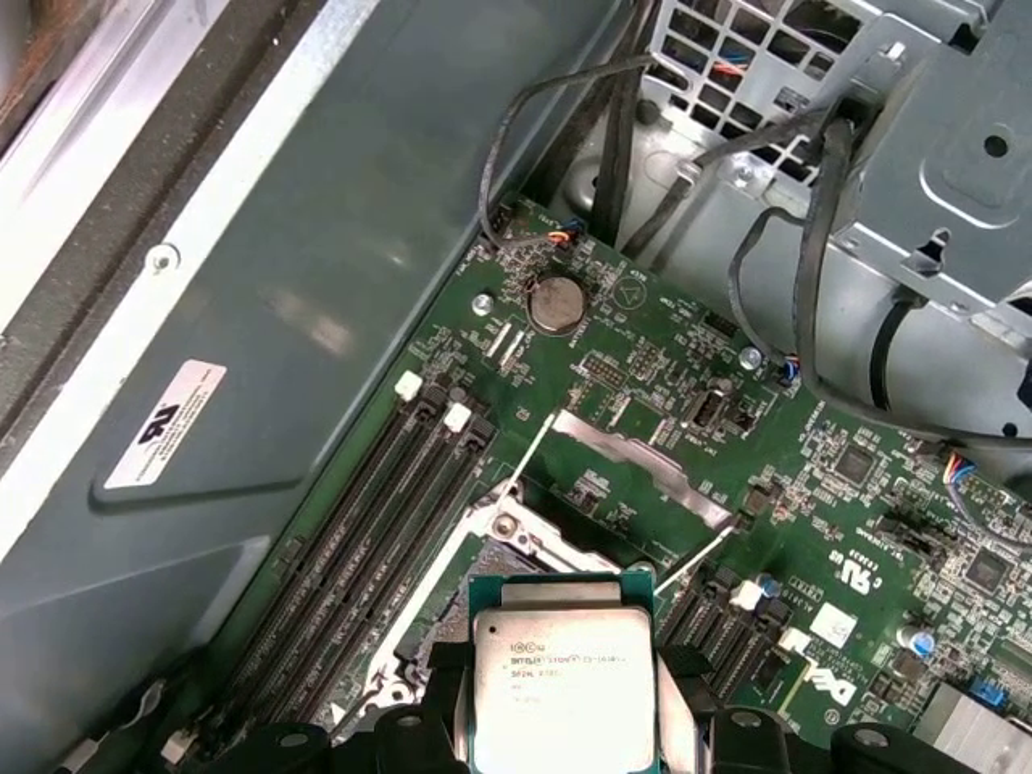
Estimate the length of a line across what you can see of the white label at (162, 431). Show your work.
Physical size ≈ 3.1 cm
Edge pixels: (126, 488), (207, 363)
Size in the image = √((207 - 126)² + (488 - 363)²) = 149 px
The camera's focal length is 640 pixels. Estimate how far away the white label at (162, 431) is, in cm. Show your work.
Depth = focal length · physical size / size in the image = 640 · 3.1 / 149 = 13.3 cm
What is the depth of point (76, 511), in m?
0.12
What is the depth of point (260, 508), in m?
0.21
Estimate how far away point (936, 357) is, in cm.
24.4
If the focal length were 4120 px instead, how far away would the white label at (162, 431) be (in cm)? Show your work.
Depth = focal length · physical size / size in the image = 4120 · 3.1 / 149 = 85.7 cm
